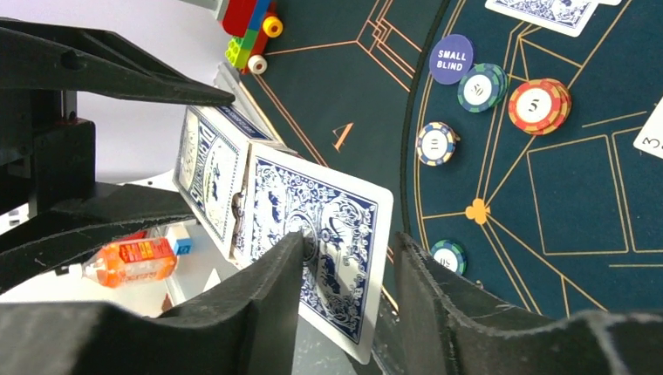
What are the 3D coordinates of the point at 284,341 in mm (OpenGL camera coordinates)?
(-12, -38, -95)

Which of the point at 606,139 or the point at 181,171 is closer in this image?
the point at 181,171

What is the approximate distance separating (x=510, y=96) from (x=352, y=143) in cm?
20.2

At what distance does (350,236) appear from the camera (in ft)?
0.43

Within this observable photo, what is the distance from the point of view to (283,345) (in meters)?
0.09

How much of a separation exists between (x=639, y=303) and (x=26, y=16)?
742 mm

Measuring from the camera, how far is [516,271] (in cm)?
32.7

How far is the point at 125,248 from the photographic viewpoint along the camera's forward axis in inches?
32.49

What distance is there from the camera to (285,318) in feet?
0.32

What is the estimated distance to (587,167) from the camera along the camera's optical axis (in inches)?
11.13

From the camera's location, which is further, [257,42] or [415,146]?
[257,42]

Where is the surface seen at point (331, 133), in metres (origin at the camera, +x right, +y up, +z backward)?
(0.001, 0.071, -0.505)

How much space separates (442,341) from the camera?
6.7 cm

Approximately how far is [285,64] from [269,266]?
0.52 metres

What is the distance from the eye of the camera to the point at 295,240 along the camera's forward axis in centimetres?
13.1

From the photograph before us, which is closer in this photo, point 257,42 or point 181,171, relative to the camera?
point 181,171

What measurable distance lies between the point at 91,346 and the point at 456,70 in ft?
1.23

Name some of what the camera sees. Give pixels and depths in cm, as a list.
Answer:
- orange bottle [135,260]: 81.7 cm
